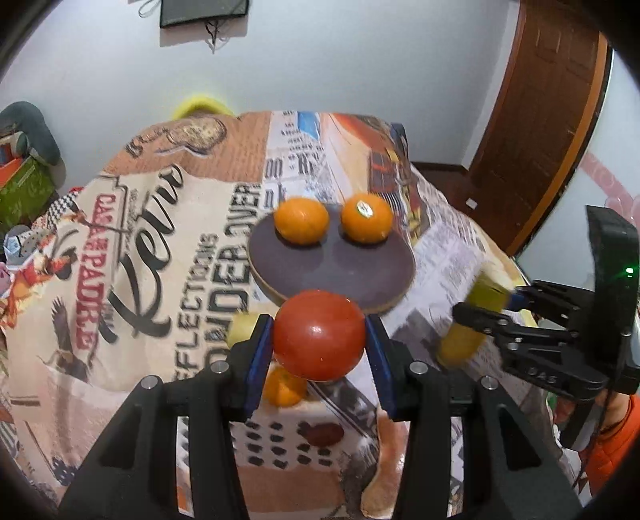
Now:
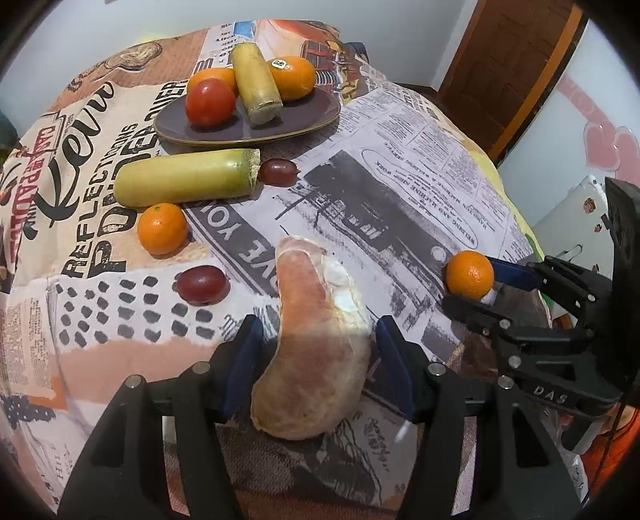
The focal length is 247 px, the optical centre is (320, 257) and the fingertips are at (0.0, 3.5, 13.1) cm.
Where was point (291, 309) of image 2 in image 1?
[388, 450]
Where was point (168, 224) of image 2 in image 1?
[292, 389]
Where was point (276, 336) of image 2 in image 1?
[376, 463]
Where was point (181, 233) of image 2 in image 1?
[301, 392]
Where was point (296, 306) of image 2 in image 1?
[392, 448]
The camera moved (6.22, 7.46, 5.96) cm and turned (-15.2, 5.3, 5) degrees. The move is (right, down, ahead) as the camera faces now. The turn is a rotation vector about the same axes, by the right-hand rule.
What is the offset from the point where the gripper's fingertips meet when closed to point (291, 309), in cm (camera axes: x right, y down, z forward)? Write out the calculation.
Match in image 1: (388, 450)
Lens distortion: too large to triangulate
Estimated depth ≈ 11.9 cm
Right of the camera = (x - centre x) × depth / focal length = (291 - 320) × 11.9 / 247 = -1.4 cm
Down from the camera = (y - centre y) × depth / focal length = (309 - 257) × 11.9 / 247 = 2.5 cm
From the fingertips = (right, down, depth) - fingertips = (-1.4, 2.5, 11.9) - (0.0, 3.5, 13.1) = (-1.4, -1.0, -1.2) cm
Between the fingers? maybe
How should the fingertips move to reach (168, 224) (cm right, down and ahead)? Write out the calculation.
Match in image 1: (292, 389)
Lens distortion: too large to triangulate
Estimated depth ≈ 12.3 cm
Right of the camera ≈ -8.9 cm
Down from the camera ≈ -1.9 cm
From the fingertips = (right, down, depth) - fingertips = (-8.9, -1.9, 12.3) - (0.0, 3.5, 13.1) = (-8.9, -5.4, -0.8) cm
Between the fingers? no
